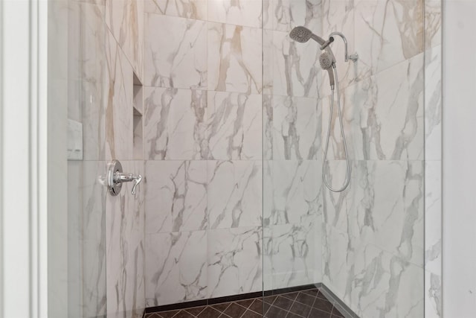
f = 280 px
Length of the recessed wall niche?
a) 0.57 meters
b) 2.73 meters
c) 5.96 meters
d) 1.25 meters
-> a
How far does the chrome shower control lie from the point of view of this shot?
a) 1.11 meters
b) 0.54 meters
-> a
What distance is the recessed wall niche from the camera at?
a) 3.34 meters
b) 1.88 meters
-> b
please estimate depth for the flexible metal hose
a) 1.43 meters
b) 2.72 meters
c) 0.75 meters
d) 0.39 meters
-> a
